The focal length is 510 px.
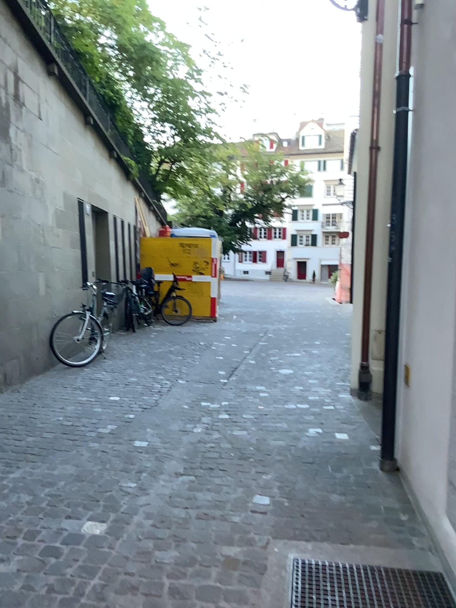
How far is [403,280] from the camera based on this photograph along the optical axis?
3.11 metres

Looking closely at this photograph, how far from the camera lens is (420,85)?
9.39 feet

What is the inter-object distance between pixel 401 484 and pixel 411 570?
864mm

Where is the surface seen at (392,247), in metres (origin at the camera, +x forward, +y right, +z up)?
(3.22, 1.05, 0.32)

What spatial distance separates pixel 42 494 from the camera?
9.36ft

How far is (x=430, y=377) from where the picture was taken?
256 centimetres

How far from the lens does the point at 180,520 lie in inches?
103

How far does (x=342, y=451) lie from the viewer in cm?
363

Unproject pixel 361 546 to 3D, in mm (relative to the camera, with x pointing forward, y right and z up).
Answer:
(2395, 634, -1178)

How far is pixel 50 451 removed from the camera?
3.49m

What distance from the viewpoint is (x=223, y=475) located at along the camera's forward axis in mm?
3209

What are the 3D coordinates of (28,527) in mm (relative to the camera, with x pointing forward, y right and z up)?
(2494, -978, -1133)

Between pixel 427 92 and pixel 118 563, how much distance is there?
9.15ft

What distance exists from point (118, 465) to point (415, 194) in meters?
2.51

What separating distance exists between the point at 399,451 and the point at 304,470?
62 cm

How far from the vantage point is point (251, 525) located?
102 inches

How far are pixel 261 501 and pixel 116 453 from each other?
1.16 meters
